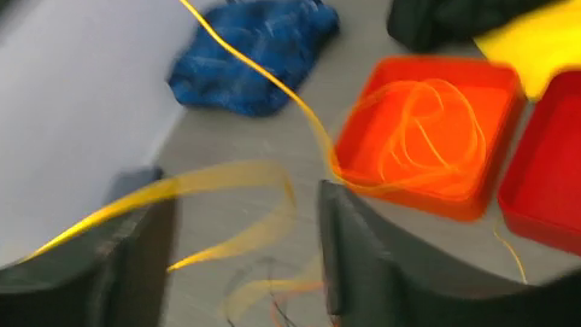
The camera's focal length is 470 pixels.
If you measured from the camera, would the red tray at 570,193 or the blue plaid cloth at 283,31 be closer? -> The red tray.
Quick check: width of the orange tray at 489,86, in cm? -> 19.0 centimetres.
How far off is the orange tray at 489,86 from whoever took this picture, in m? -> 0.588 metres.
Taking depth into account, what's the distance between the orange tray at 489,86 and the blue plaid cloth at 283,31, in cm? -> 37.5 centimetres.
